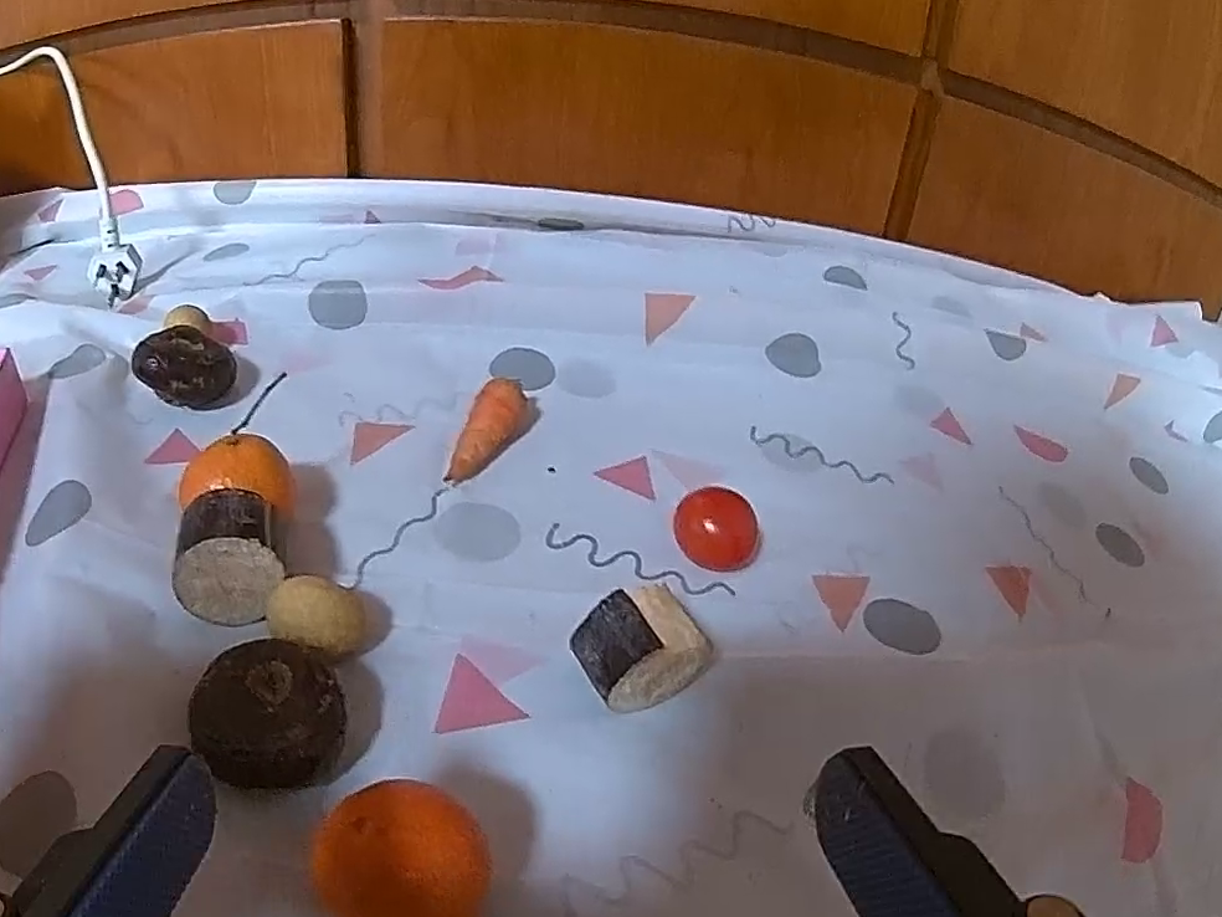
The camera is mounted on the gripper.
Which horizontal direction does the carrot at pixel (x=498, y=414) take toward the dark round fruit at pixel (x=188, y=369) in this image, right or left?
left

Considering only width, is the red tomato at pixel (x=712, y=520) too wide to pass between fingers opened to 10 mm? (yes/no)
yes

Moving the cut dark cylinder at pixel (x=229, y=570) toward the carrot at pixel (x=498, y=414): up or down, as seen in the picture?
up

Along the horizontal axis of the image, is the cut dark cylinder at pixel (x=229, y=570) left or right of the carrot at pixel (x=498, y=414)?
left

